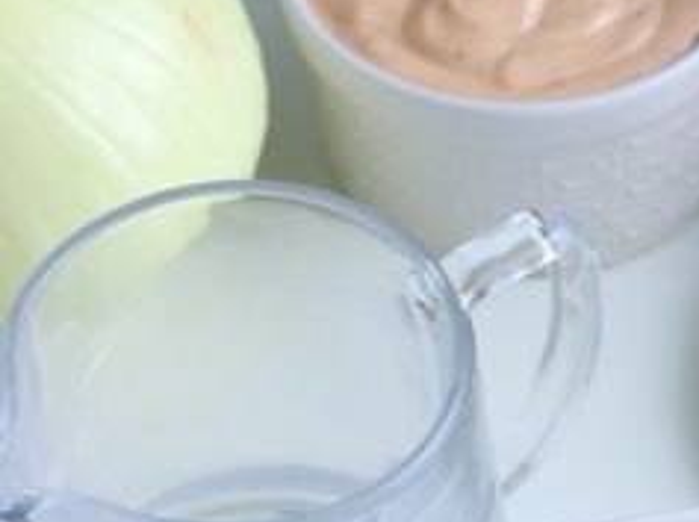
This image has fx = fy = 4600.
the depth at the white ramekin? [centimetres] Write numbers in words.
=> Eighty-eight centimetres.
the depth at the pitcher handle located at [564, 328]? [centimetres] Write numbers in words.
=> Eighty-six centimetres.
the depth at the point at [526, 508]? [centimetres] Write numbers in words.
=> Eighty-nine centimetres.
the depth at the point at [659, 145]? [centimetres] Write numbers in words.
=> Eighty-nine centimetres.
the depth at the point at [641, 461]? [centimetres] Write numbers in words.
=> Eighty-nine centimetres.
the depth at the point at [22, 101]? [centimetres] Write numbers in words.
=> Eighty-four centimetres.
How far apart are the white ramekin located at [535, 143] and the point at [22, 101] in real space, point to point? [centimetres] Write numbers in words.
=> Ten centimetres.
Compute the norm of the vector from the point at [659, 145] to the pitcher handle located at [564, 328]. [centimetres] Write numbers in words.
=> Five centimetres.
